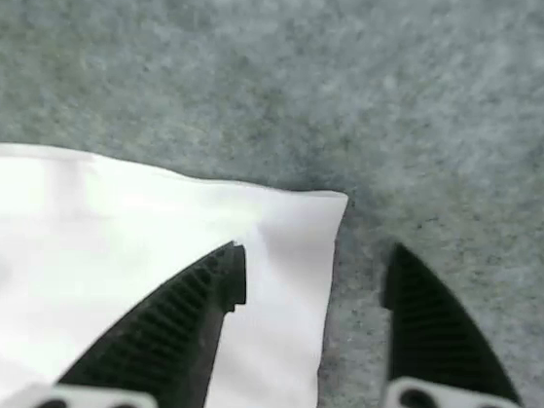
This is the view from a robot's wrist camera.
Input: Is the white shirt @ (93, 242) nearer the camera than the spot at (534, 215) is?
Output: No.
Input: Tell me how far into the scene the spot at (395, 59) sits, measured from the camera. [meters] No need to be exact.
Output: 0.10
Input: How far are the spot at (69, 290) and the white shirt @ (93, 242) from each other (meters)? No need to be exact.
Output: 0.03
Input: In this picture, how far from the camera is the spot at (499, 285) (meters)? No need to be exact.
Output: 0.14
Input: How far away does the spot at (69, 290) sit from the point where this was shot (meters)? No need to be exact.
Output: 0.17
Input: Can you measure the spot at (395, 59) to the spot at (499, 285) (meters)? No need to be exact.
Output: 0.08
